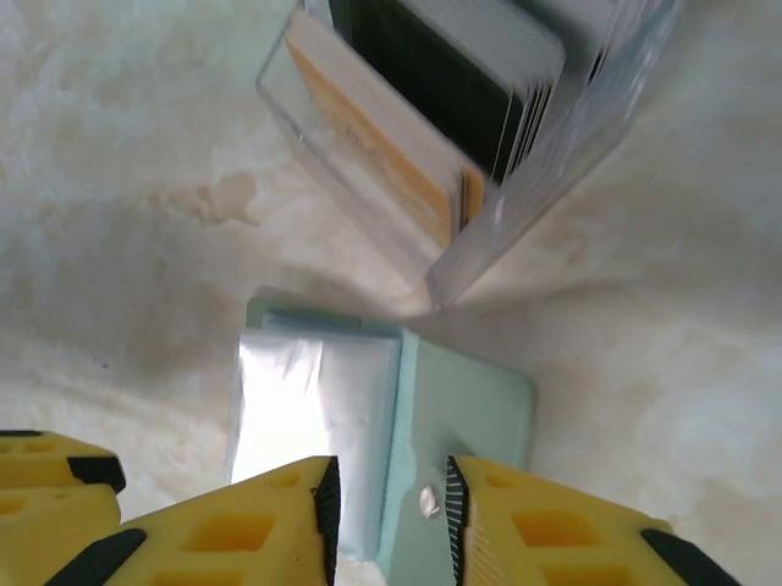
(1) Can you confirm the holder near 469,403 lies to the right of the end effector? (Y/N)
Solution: Y
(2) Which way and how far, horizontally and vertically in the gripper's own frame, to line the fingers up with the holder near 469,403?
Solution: right 3.1cm; down 5.0cm
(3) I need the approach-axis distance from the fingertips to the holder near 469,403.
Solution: 8.7cm
